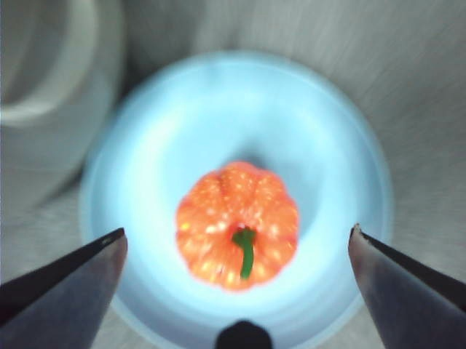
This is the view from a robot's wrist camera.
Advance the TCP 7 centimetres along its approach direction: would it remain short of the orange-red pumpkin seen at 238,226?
No

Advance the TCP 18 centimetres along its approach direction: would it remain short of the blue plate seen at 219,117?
No

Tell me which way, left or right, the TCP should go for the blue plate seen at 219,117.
Left

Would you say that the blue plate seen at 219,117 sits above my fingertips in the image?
Yes

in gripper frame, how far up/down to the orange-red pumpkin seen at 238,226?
Down 2.0 centimetres

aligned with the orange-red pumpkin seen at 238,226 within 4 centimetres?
Yes

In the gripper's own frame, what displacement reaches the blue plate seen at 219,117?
Left 1.4 centimetres, up 2.4 centimetres and forward 12.2 centimetres

